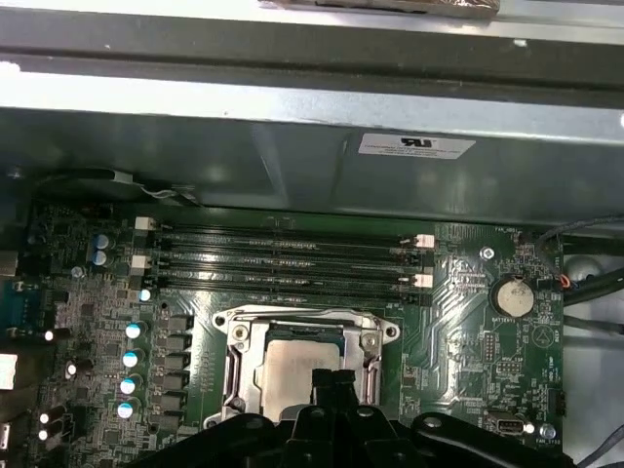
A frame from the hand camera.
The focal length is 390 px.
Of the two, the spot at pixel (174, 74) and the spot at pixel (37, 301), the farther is the spot at pixel (37, 301).
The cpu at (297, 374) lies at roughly 0.202 m from the camera.
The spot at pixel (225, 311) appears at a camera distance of 0.212 m.
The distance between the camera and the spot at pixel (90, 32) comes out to 0.070 m.
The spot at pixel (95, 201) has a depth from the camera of 0.216 m.
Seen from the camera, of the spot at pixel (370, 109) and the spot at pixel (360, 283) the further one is the spot at pixel (360, 283).
